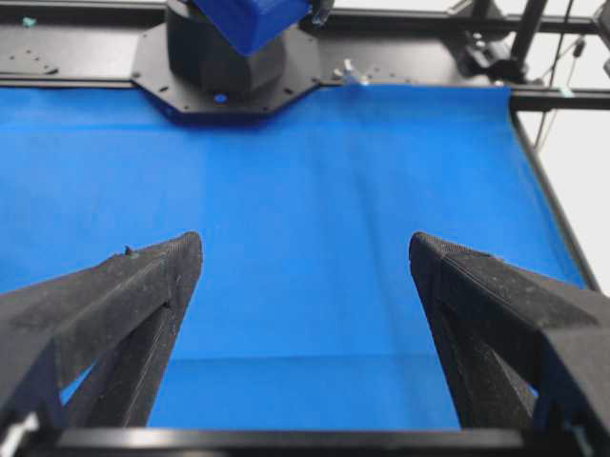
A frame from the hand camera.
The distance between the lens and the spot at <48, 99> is 24.4 inches.
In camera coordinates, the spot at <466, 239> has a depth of 20.9 inches.
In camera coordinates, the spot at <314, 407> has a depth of 16.4 inches.
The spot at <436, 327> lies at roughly 5.7 inches from the camera.
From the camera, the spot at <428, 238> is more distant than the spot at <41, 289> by 1.6 inches.
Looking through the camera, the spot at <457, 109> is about 25.4 inches away.
